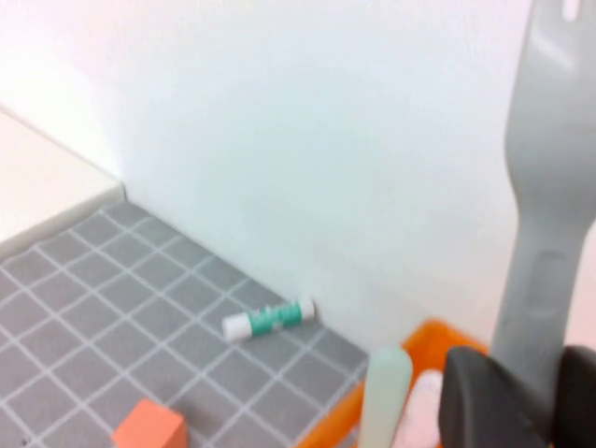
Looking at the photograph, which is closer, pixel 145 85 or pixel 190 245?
pixel 145 85

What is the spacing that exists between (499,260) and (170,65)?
299 millimetres

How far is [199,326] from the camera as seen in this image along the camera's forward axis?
491mm

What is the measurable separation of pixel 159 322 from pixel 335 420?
0.24m

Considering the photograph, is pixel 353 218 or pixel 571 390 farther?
pixel 353 218

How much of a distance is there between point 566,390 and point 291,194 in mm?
348

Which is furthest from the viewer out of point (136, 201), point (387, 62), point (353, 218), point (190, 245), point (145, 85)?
point (136, 201)

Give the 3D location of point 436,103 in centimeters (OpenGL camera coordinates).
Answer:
(8.0, 6.9, -33.0)

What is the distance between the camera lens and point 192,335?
48.4 centimetres

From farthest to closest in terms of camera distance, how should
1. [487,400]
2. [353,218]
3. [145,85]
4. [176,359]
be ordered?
[145,85], [176,359], [353,218], [487,400]

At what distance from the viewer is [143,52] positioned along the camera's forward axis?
0.48 m

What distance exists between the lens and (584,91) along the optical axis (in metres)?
0.10

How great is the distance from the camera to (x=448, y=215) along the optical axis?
1.190 feet

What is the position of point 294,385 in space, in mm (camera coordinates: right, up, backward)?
(-3, -129, -449)

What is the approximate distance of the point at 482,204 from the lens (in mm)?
343

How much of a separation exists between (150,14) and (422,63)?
0.788 feet

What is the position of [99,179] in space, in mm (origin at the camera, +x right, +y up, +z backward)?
(-219, 49, -630)

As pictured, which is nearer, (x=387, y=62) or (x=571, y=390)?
(x=571, y=390)

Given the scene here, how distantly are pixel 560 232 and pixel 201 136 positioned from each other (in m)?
0.41

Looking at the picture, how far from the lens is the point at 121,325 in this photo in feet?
1.61

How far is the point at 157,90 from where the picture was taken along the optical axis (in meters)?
0.50

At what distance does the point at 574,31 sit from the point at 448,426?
0.238 ft

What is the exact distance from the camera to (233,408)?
0.43m
